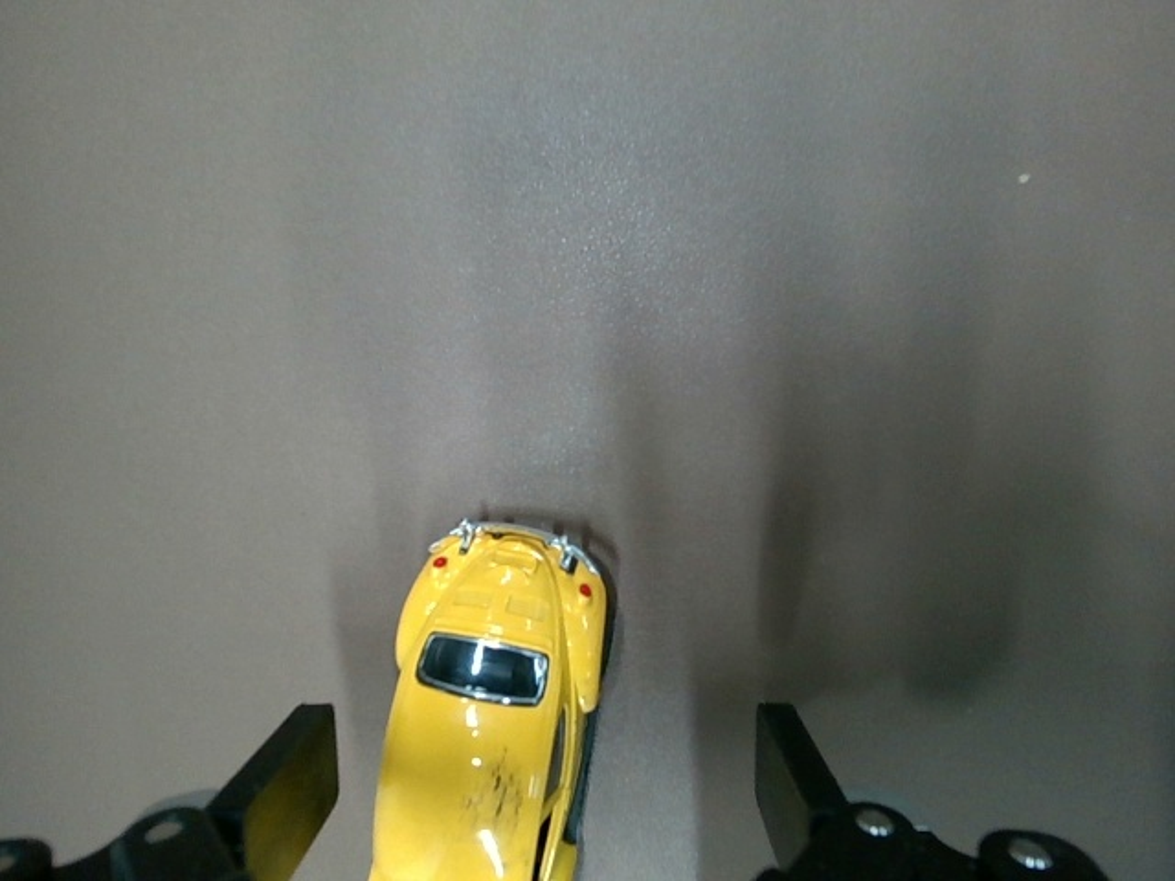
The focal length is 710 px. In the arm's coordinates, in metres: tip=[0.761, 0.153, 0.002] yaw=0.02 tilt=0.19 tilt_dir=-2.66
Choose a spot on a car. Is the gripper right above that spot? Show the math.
Car: at (494, 709)
Where the gripper would land: (548, 717)
Offset right in the picture ≈ -0.004 m
Offset up in the picture ≈ 0.018 m
Picture right, in the arm's axes = (cos(yaw), sin(yaw)) = (cos(0.02), sin(0.02)) = (1.000, 0.020)
Picture up, in the arm's axes = (-sin(yaw), cos(yaw)) = (-0.020, 1.000)
Move = offset right * picture right + offset up * picture up = -0.004 * (1.000, 0.020) + 0.018 * (-0.020, 1.000) = (-0.004, 0.018) m
Target = tip + move = (0.761, 0.153) + (-0.004, 0.018) = (0.757, 0.171) m
Distance to move = sqrt((-0.004)^2 + 0.018^2) = 0.018 m
Lined up (within 0.02 m)? 0.018 < 0.02, so yes
